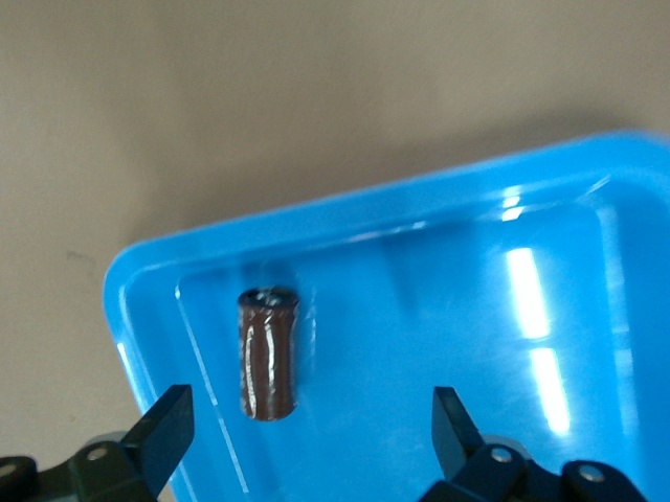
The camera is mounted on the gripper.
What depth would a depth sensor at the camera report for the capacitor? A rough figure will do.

It's 193 millimetres away.

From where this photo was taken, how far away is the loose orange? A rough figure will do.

This photo doesn't show any loose orange.

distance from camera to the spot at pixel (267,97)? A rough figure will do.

About 191 millimetres from the camera.

